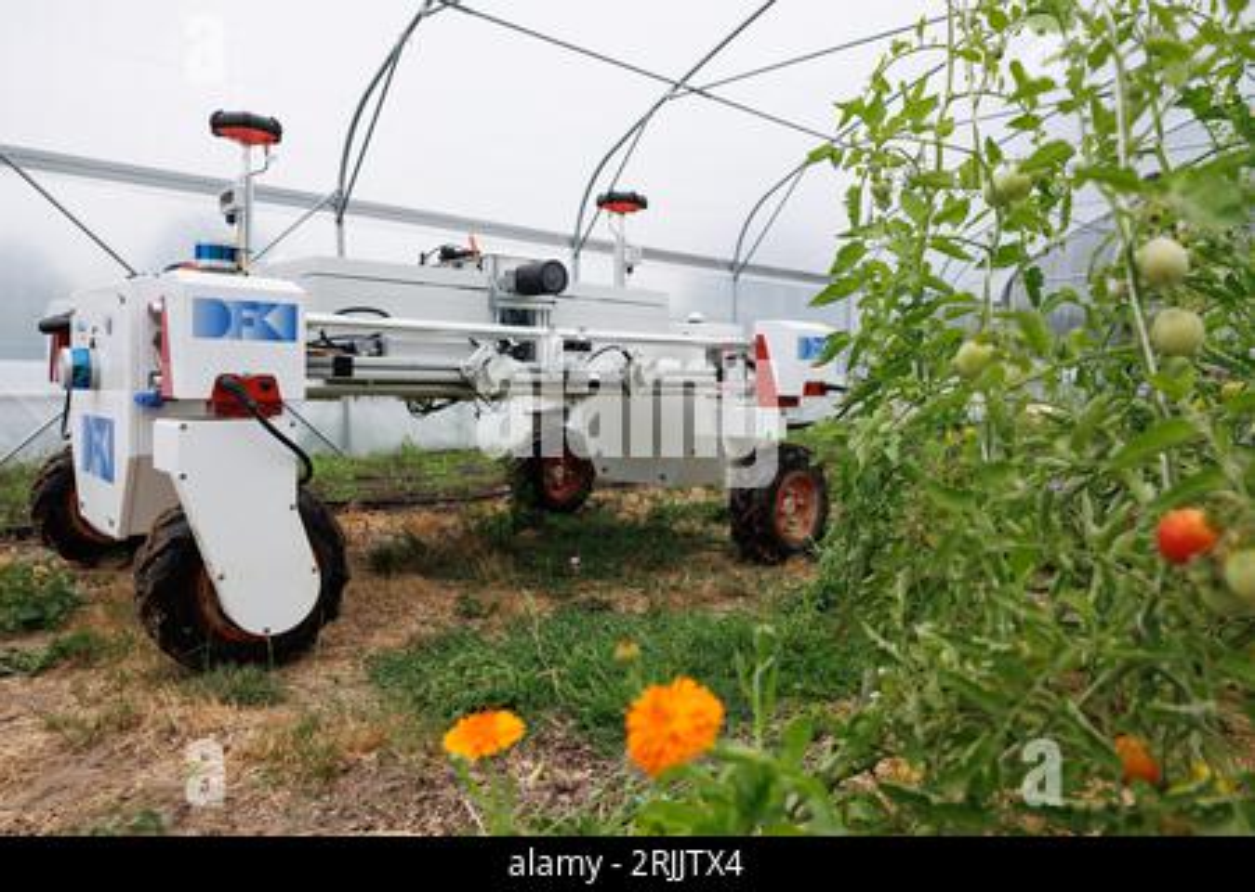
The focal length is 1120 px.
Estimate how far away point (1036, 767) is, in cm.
114.2
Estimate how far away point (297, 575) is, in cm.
231.8
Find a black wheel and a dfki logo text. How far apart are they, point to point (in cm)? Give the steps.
Black wheel: at (199, 606), depth ≈ 224.8 cm
Dfki logo text: at (244, 321), depth ≈ 226.2 cm
Gap in the image plane ≈ 58.1 cm
Depth gap = 226.2 − 224.8 = 1.4 cm
Distance = √(gap in the image plane² + depth gap²) = √(58.1² + 1.4²) = 58.1 cm
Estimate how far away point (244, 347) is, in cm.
226.7
